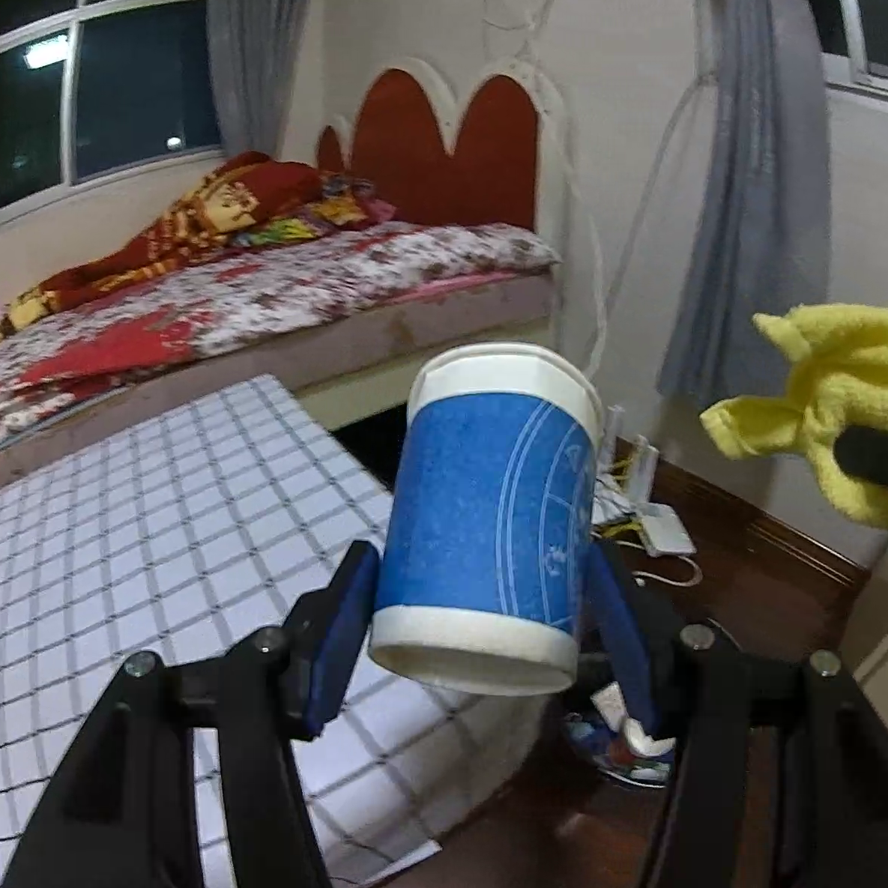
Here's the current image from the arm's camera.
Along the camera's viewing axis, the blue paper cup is 92 mm out.
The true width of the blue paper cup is 50 mm.
